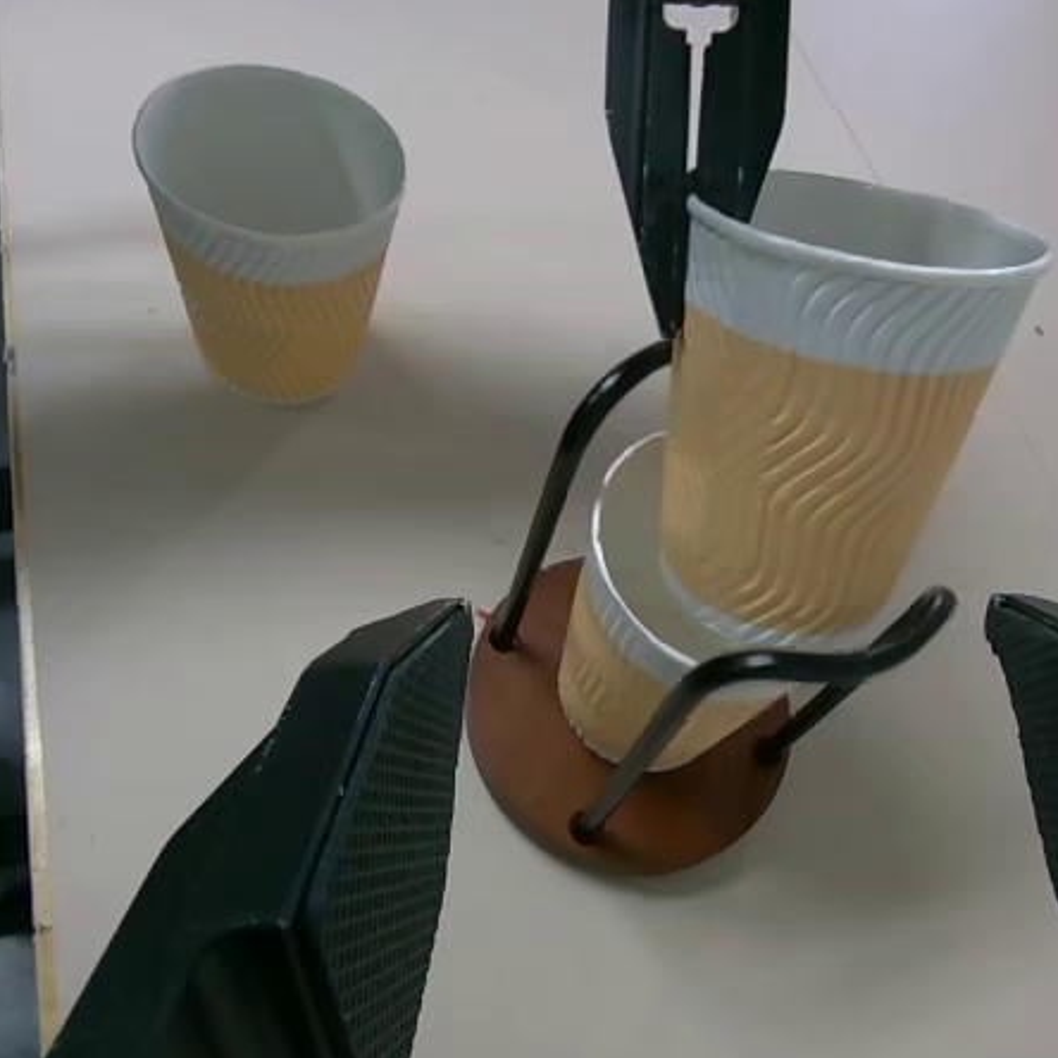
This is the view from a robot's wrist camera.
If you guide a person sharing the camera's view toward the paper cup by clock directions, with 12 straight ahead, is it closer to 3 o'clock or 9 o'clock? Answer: 9 o'clock.
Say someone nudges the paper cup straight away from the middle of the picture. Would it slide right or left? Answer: Left.
